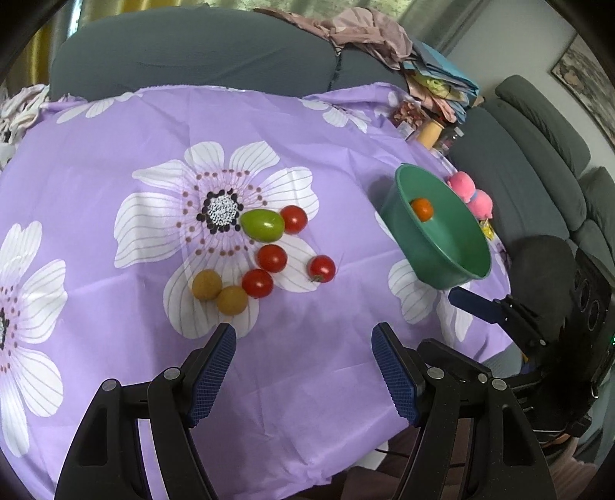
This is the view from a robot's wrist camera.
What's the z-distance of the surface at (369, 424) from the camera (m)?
0.157 meters
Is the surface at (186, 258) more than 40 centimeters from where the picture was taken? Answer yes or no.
no
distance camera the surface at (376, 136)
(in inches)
19.6 inches
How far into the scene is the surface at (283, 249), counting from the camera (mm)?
230 millimeters
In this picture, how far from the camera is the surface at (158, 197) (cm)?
19.6 centimeters
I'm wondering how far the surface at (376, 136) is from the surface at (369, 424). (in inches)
22.3 inches
